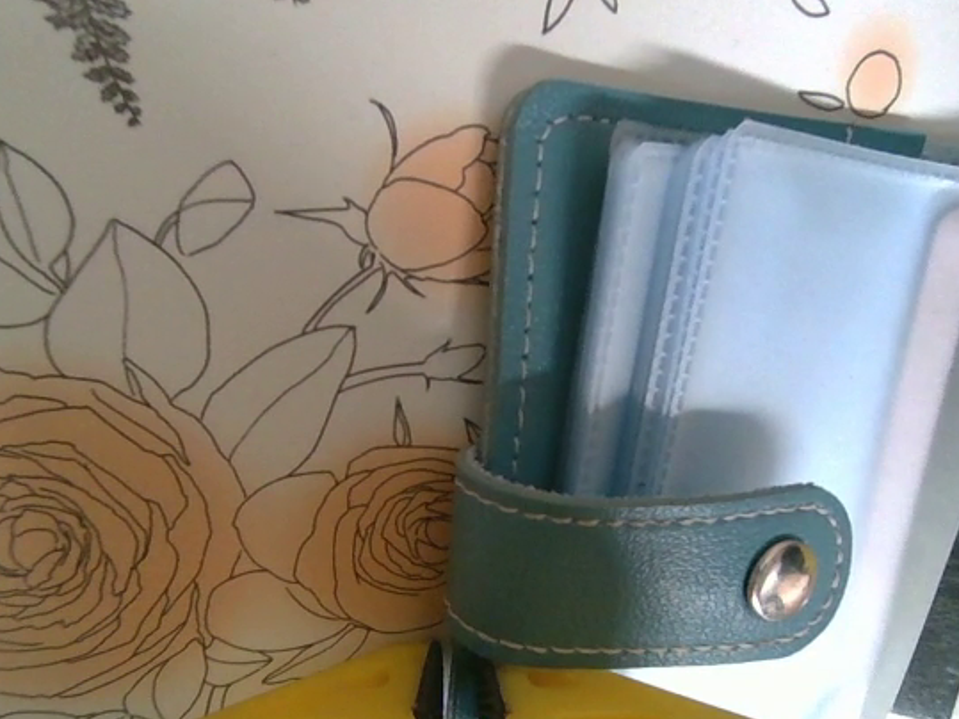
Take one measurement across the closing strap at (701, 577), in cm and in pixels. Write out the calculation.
Physical size ≈ 4.3 cm
Endpoints: (454, 553), (840, 591)
Size in pixels = √((840 - 454)² + (591 - 553)²) = 388 px
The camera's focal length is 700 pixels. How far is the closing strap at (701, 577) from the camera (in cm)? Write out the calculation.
Distance = focal length · physical size / size in pixels = 700 · 4.3 / 388 = 7.8 cm
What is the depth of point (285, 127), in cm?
6.9
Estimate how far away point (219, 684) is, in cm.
8.5
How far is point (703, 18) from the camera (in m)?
0.078
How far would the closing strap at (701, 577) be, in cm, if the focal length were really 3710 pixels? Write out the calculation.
Distance = focal length · physical size / size in pixels = 3710 · 4.3 / 388 = 41.1 cm
